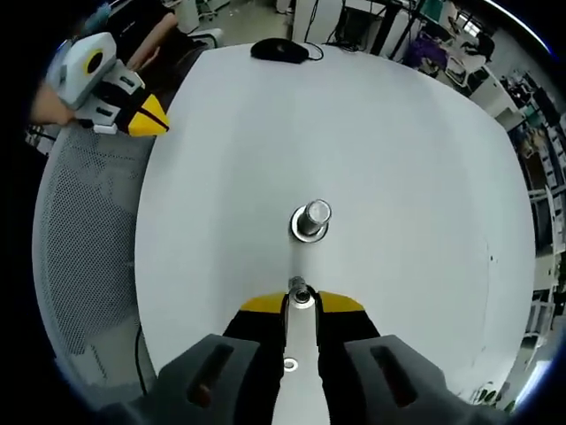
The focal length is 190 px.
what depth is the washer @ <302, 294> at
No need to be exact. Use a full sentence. From where the picture was taken, the washer @ <302, 294> is about 128 millimetres away.
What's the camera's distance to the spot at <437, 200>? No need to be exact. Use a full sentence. From where the picture was taken, the spot at <437, 200> is about 211 millimetres away.
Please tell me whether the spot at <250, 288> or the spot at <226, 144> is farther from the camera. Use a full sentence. Of the spot at <250, 288> and the spot at <226, 144>, the more remote from the camera is the spot at <226, 144>.
